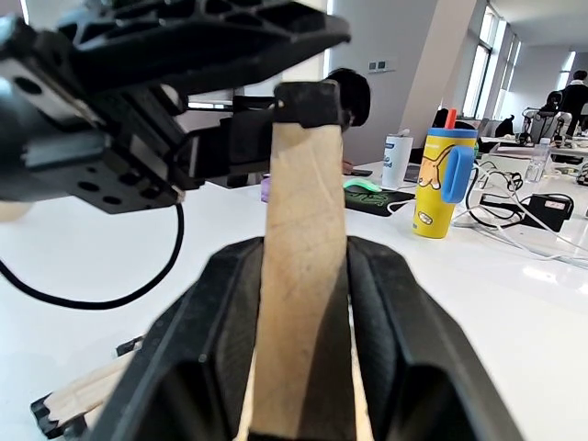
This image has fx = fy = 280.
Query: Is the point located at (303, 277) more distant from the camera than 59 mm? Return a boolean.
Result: True
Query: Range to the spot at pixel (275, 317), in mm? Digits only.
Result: 84
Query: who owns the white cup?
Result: Can't tell from the photo.
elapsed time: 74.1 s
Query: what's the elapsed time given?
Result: The elapsed time is 74.1 s.
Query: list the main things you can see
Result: I can see black gripper fingers, a wooden block with black ends, another robot arm or gripper, a yellow mug with a blue handle, a white cup, a green and white computer mouse, cables and a white table.
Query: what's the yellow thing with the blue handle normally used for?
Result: It's a mug, normally used for holding drinks.
